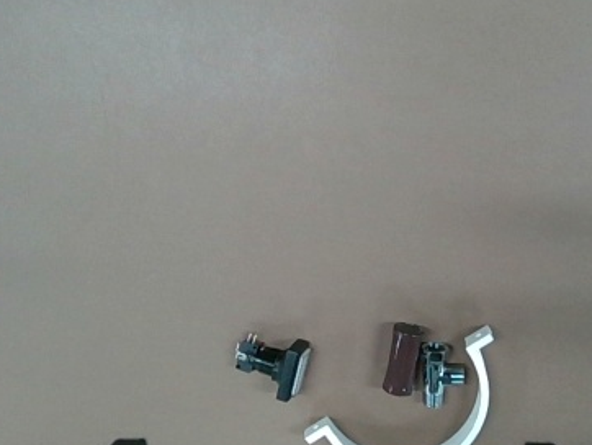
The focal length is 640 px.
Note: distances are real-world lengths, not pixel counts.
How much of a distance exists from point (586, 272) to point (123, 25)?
1.513 feet

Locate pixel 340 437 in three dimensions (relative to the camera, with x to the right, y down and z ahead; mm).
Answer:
(43, 203, 591)

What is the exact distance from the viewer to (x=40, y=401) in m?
0.642

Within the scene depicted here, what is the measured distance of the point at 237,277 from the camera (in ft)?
1.943

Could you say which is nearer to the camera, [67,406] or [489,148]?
[489,148]

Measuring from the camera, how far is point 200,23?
558 mm

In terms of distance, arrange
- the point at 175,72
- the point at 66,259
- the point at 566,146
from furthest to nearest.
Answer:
the point at 66,259 > the point at 175,72 > the point at 566,146

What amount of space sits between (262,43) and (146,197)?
0.565 feet

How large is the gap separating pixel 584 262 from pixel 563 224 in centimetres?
4.0

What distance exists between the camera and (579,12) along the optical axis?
1.670 ft

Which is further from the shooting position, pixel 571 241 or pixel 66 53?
pixel 66 53

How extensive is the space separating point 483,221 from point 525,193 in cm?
4.5

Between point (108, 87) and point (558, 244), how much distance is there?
421 mm

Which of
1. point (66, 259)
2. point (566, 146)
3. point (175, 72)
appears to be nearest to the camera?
point (566, 146)

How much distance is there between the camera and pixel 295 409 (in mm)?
607

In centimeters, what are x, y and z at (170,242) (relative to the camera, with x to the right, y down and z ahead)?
(-11.2, 1.9, 59.6)

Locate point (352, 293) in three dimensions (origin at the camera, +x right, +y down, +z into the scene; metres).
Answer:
(0.053, 0.065, 0.579)

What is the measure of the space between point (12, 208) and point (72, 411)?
0.202 meters

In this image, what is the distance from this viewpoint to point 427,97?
0.540 m

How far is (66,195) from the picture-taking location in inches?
23.70

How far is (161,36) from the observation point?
0.565 metres

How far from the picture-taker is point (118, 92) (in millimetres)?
579

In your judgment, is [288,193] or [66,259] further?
[66,259]
